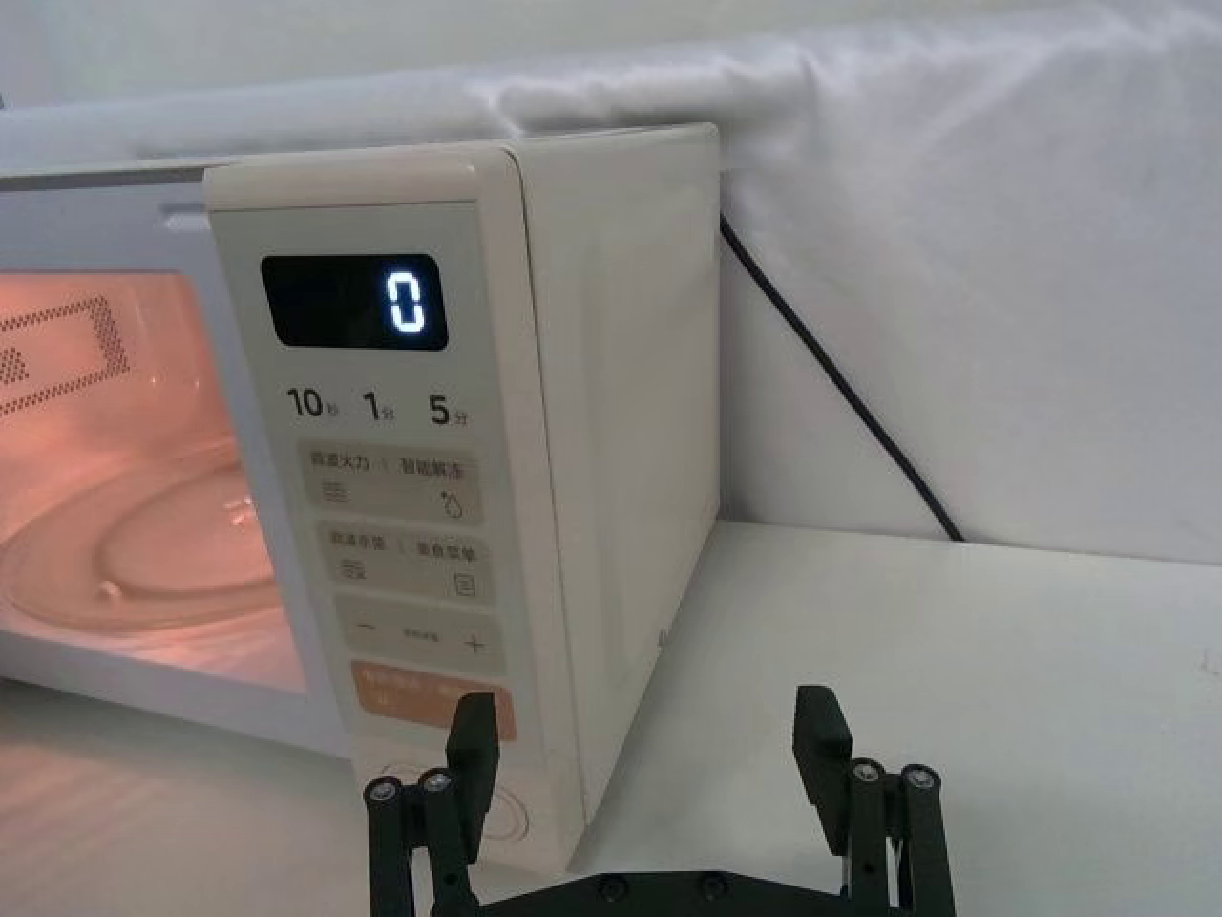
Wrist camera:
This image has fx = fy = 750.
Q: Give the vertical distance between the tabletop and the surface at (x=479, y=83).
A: The surface at (x=479, y=83) is 287 millimetres above the tabletop.
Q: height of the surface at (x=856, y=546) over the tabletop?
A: The surface at (x=856, y=546) is 0 millimetres above the tabletop.
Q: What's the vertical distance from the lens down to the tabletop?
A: The lens's height over the tabletop is 257 millimetres.
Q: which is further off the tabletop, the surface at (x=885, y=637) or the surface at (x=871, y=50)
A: The one that's higher is the surface at (x=871, y=50).
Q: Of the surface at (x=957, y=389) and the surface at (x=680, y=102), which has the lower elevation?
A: Of the surface at (x=957, y=389) and the surface at (x=680, y=102), the surface at (x=957, y=389) is lower.
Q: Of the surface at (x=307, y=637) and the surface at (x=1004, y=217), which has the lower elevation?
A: Of the surface at (x=307, y=637) and the surface at (x=1004, y=217), the surface at (x=307, y=637) is lower.
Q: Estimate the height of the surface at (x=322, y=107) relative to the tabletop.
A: Relative to the tabletop, the height of the surface at (x=322, y=107) is 281 millimetres.
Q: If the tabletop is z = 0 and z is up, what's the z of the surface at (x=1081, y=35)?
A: Measured up from the tabletop, the surface at (x=1081, y=35) is at 287 millimetres.
